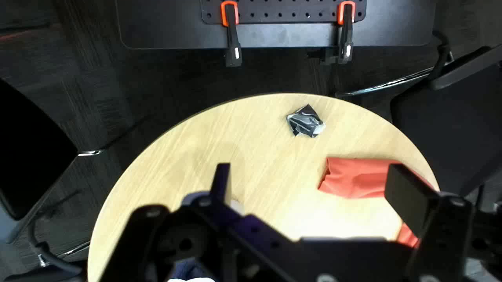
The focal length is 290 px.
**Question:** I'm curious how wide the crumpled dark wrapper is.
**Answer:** Roughly 6 centimeters.

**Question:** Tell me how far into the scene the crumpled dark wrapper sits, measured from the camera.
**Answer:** The crumpled dark wrapper sits about 61 centimeters away.

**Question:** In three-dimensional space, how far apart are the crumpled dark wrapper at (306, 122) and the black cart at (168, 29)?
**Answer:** About 33 centimeters, straight-line.

